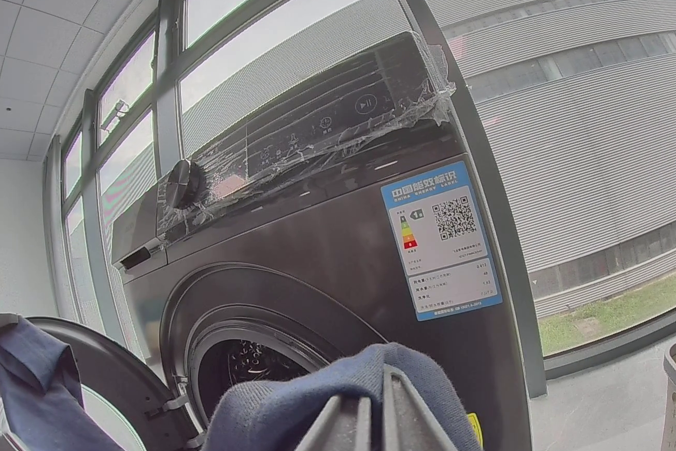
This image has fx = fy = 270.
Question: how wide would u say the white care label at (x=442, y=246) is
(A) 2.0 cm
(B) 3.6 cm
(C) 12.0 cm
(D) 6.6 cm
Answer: D

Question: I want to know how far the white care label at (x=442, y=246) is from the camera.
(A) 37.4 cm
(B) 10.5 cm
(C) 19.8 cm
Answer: C

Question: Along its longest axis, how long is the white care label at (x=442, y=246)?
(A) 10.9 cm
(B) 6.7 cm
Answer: A

